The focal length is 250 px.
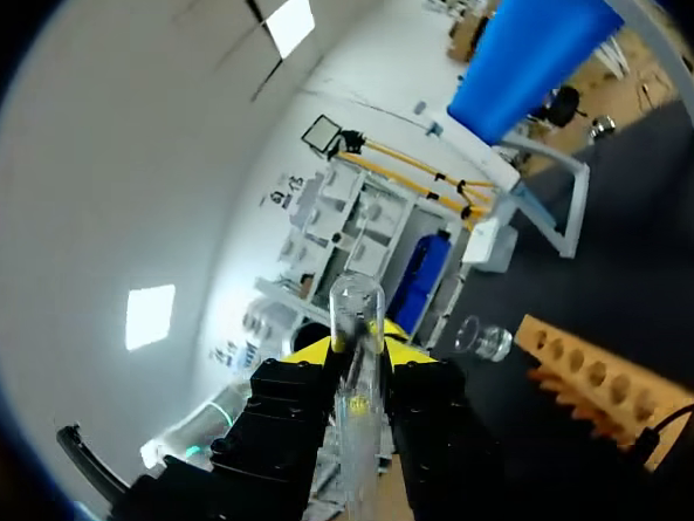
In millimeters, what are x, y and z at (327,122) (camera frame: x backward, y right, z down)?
(-1627, -158, -1020)

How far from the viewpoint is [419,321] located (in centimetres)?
175.7

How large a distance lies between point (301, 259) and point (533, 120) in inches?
75.42

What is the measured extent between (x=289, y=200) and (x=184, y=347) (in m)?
2.219

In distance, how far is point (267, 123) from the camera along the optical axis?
7.470 ft

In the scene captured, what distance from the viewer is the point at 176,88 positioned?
104.6 centimetres

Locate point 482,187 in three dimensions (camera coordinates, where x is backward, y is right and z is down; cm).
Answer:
(-211.2, 134.3, -71.3)

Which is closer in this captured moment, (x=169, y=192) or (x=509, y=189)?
(x=509, y=189)

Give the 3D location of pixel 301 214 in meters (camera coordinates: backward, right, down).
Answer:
(-2.397, -0.455, -0.450)

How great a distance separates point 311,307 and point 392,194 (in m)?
1.221

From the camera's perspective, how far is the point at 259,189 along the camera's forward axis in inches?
96.81

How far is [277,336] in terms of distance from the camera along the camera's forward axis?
6.368 feet

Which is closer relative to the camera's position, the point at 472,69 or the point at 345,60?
the point at 472,69

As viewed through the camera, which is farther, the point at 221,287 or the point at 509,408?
the point at 221,287

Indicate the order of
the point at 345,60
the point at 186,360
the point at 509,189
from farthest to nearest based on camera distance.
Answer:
the point at 186,360, the point at 345,60, the point at 509,189

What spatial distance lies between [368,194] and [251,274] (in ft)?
5.090

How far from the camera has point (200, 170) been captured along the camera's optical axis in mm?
1757

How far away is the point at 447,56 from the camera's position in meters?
2.132

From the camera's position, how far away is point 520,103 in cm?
13.8

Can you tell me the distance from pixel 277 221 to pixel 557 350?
250.2 cm

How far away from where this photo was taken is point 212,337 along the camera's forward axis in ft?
8.511

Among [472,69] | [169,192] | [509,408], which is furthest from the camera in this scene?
[169,192]

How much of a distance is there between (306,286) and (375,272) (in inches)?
21.45
